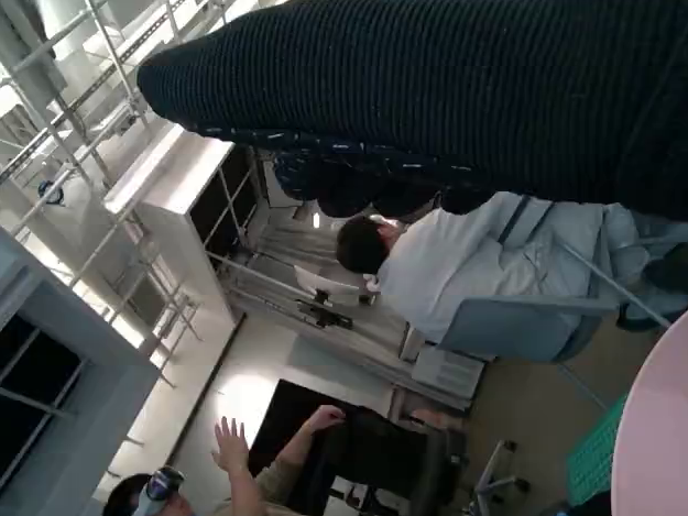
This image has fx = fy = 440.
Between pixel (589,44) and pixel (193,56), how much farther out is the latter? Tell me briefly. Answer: Roughly 25 millimetres.
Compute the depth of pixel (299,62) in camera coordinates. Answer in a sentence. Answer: I'd say 76 millimetres.
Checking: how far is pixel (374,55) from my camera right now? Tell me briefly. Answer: About 71 millimetres from the camera.
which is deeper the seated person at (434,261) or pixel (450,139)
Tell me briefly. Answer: the seated person at (434,261)
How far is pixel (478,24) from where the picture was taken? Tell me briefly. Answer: Somewhere near 67 millimetres.
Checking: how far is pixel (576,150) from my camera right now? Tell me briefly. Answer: Roughly 65 millimetres.
